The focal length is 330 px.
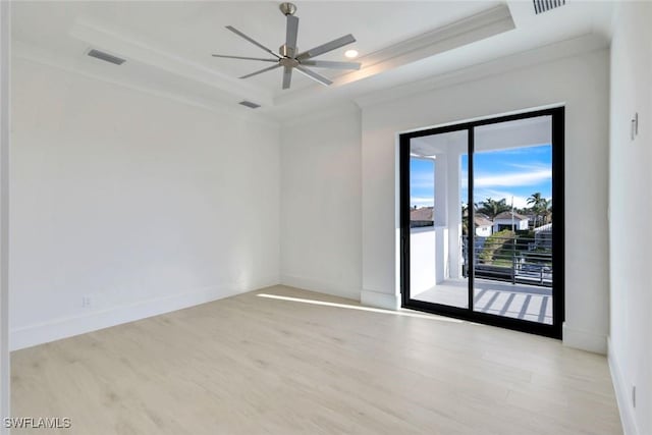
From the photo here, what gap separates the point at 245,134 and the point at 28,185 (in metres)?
2.78

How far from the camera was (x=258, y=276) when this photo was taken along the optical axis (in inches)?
213

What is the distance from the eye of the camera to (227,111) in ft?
16.0

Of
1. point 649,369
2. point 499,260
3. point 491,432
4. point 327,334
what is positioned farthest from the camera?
point 499,260

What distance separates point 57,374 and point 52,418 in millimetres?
666

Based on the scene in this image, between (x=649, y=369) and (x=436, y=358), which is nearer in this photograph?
(x=649, y=369)

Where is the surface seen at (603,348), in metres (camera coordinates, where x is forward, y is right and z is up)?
(2.89, 2.46, -1.16)

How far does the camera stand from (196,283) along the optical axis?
4535 mm

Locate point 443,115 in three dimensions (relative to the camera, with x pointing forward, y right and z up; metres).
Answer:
(3.86, 1.39, 1.21)

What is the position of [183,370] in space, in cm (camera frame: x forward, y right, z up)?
(266, -116, -125)

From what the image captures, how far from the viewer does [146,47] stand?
133 inches

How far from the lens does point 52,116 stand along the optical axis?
3291 mm

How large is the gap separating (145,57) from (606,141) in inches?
178

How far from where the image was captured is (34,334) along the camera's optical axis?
3.14 metres

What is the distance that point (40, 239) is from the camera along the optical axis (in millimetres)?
3205

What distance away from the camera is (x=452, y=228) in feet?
19.3

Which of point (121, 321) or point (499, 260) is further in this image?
point (499, 260)

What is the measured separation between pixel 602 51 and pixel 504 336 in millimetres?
2803

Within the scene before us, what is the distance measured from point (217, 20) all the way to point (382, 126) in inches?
91.0

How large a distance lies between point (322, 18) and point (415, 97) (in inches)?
64.5

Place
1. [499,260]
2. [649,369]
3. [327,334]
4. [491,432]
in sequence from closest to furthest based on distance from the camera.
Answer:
[649,369]
[491,432]
[327,334]
[499,260]

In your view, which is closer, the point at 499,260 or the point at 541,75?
the point at 541,75

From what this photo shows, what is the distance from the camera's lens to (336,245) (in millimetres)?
5023
